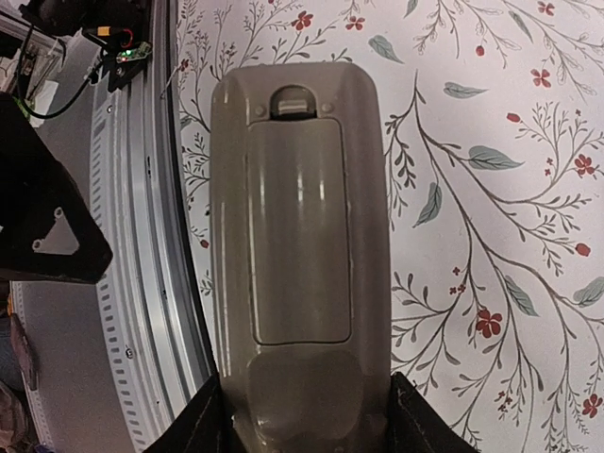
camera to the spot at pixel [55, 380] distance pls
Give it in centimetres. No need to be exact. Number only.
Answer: 35
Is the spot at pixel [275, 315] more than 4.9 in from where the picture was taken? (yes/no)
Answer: no
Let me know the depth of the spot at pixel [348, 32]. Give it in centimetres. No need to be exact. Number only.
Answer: 20
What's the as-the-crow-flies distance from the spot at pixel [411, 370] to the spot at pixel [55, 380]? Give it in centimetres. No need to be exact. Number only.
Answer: 50
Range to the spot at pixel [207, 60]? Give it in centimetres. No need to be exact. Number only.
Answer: 26
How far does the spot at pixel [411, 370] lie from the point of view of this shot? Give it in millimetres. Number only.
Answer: 160
